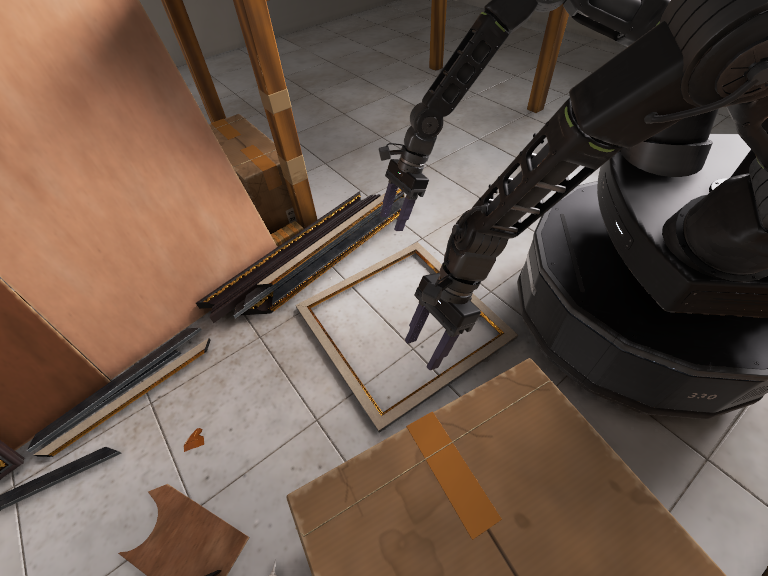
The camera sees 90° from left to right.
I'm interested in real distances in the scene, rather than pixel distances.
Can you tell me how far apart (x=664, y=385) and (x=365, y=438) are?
24.25 inches

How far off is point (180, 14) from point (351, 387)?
135.4cm

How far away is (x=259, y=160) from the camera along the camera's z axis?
3.940 ft

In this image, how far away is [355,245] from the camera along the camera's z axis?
1.259 m

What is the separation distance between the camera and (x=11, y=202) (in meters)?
0.811

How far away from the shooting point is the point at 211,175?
3.461ft

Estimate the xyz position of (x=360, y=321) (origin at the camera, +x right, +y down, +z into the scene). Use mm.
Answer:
(-66, 94, 1088)

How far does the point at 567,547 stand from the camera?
0.486 meters

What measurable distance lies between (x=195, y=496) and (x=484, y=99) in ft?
6.391

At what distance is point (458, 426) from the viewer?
589mm

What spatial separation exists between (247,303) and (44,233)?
0.462 m

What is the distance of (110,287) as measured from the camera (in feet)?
3.152

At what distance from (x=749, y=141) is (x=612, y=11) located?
50.1 cm

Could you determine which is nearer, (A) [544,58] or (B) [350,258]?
(B) [350,258]

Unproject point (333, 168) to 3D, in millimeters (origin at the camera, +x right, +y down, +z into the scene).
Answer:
(-206, -487, 1578)

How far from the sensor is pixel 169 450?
887mm

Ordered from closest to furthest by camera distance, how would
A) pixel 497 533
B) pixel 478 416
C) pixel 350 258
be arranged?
1. pixel 497 533
2. pixel 478 416
3. pixel 350 258

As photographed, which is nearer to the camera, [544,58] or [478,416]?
[478,416]

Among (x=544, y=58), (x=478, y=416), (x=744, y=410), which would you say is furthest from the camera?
(x=544, y=58)

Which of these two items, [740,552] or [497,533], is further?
[740,552]

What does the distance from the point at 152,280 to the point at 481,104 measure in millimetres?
1616

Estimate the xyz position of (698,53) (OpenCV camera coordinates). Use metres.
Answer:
(0.246, -0.183, 0.303)

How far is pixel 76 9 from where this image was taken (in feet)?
2.657
